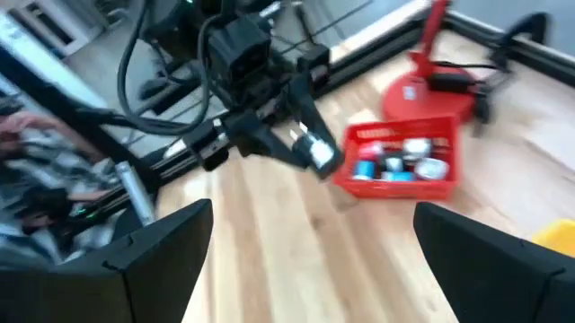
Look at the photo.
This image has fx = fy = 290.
The horizontal and vertical correction to target the yellow basket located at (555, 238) is 223 mm right and 94 mm down.
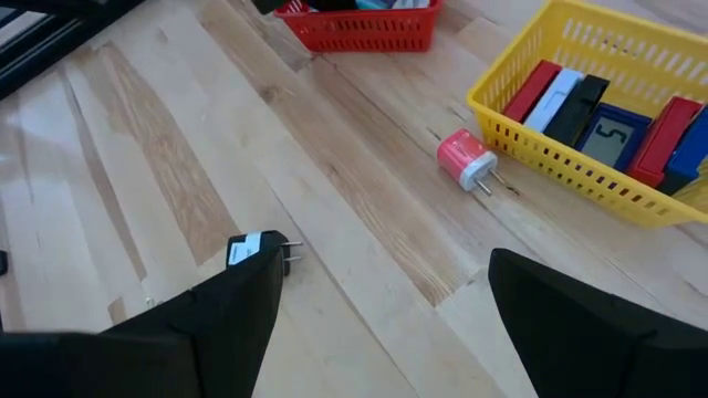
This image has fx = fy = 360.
The horizontal and vertical correction to target the yellow basket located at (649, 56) is 190 mm right and 62 mm up.
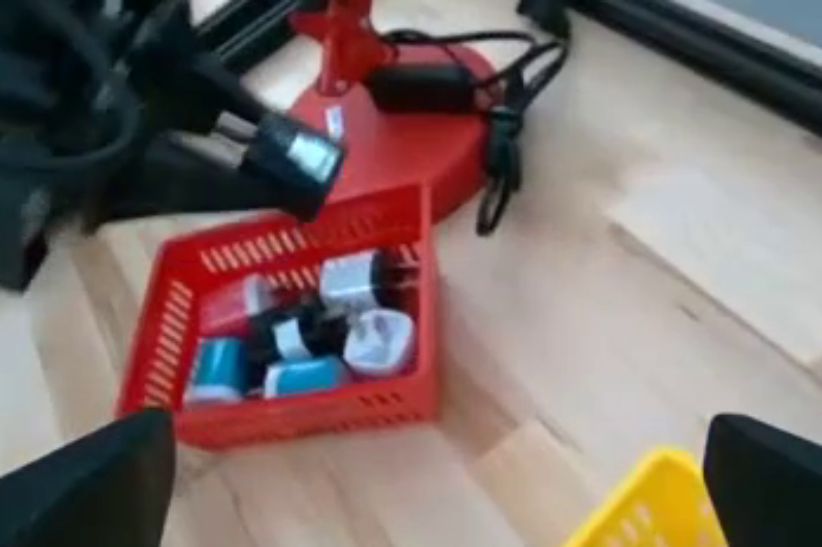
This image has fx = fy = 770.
The horizontal and vertical correction to target the yellow basket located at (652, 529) is 82 mm right and 102 mm down.
